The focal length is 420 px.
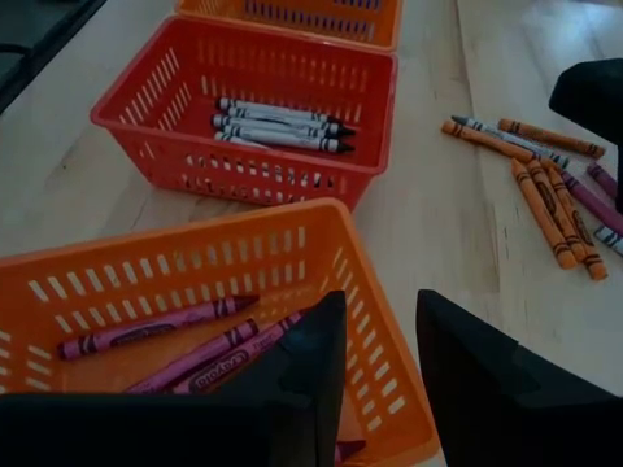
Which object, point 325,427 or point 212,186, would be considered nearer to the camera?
point 325,427

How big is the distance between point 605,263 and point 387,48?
7.73 inches

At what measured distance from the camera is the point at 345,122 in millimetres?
308

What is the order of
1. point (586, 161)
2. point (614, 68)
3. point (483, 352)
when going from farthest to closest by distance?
point (586, 161) > point (614, 68) > point (483, 352)

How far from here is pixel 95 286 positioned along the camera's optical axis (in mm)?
186

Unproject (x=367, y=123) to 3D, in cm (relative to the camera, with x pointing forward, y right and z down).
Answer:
(29.2, 3.9, -7.6)

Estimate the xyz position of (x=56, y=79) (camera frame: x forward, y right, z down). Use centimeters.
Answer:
(32.2, -18.7, -11.3)

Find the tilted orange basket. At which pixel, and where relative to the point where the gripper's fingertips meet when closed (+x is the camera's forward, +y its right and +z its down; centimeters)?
(74, 305), offset (8.3, -12.1, 1.3)

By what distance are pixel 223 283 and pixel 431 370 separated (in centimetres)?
13.8

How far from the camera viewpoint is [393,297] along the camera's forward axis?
0.757 ft

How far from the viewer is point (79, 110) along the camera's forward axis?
303 millimetres

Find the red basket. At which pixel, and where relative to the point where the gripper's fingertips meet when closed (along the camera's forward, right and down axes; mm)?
(249, 78), offset (195, -61, -129)

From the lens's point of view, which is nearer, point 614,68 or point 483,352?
point 483,352

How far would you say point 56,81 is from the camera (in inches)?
12.63

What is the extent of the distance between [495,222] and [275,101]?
17.6cm

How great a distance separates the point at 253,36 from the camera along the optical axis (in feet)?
0.924

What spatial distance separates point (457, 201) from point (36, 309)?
0.239 meters

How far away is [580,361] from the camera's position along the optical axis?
21.4 cm

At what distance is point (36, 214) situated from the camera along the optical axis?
0.248 metres
